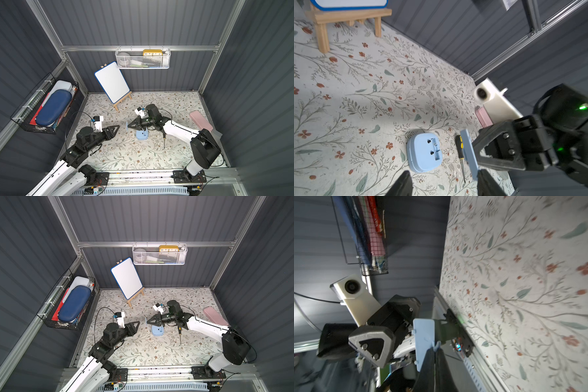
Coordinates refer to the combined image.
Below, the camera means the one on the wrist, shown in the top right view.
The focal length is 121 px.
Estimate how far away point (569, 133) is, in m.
0.195
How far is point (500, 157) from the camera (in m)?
0.173
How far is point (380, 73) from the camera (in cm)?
35.8
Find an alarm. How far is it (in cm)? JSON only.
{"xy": [423, 153], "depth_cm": 30.4}
